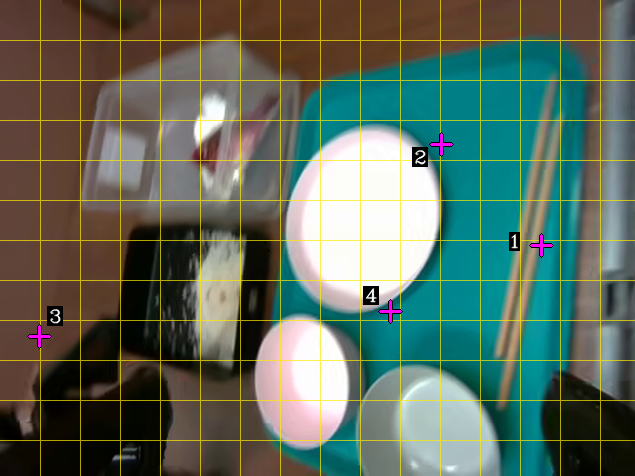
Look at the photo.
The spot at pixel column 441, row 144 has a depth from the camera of 40.1 centimeters.
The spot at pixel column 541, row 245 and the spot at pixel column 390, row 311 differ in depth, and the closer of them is the spot at pixel column 541, row 245.
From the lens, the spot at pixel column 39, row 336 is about 91.0 centimeters away.
